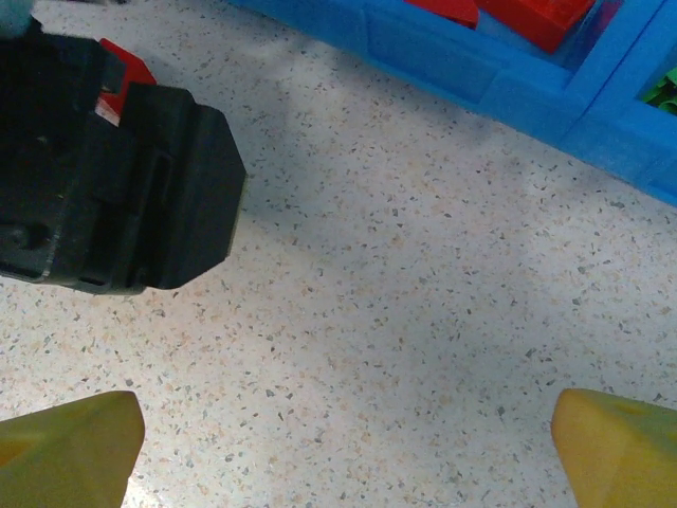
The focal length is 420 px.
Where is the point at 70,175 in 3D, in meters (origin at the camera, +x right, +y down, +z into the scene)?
(-0.064, -0.020, 0.098)

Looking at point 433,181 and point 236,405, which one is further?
point 433,181

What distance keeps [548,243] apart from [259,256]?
0.502ft

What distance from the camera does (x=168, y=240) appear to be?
0.127m

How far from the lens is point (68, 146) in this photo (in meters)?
0.099

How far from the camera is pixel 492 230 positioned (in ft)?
0.724

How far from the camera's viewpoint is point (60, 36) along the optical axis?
3.93 inches

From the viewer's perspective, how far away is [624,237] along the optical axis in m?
0.217

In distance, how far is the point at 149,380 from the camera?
204 mm

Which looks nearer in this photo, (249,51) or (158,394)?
(158,394)

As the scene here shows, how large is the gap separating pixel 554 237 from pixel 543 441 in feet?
0.335

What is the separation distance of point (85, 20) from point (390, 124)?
0.712 feet

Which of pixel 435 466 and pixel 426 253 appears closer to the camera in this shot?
pixel 435 466

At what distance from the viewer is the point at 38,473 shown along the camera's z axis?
64 mm

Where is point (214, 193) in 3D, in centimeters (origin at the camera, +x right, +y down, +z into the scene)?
(-4.3, -2.2, 14.0)

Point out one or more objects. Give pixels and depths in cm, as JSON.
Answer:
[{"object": "blue tray", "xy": [422, 52], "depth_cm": 18.4}]

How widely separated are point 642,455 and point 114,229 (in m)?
0.127

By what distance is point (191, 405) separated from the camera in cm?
20.0
